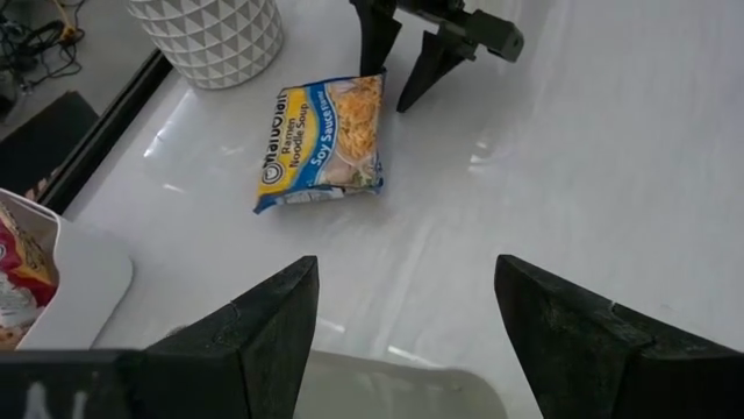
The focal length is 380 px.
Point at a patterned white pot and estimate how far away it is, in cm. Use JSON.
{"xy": [217, 36], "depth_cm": 35.0}
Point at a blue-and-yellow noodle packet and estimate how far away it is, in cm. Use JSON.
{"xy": [321, 161], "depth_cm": 30.6}
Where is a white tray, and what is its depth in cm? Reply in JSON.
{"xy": [91, 261], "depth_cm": 28.0}
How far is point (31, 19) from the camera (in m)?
2.179
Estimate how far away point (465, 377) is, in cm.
24.7
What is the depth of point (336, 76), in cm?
38.7
